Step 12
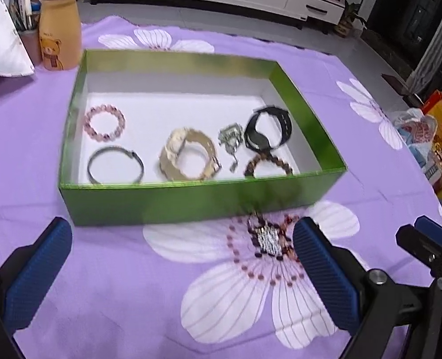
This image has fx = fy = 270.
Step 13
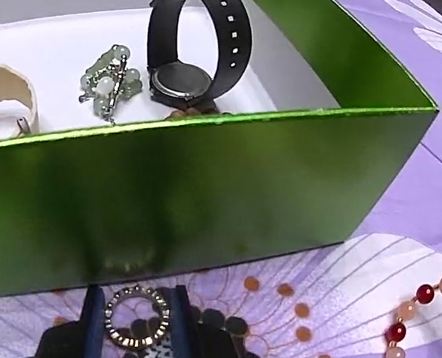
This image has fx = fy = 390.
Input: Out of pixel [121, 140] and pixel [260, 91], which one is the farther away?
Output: pixel [260, 91]
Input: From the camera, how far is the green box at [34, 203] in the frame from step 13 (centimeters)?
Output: 8.0 centimetres
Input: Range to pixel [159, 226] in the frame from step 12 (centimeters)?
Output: 25.9 centimetres
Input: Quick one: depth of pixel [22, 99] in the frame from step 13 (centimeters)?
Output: 15.4 centimetres
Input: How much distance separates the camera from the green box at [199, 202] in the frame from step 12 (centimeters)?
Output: 23.8 centimetres
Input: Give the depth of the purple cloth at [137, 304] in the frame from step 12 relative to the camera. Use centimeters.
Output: 21.1 centimetres
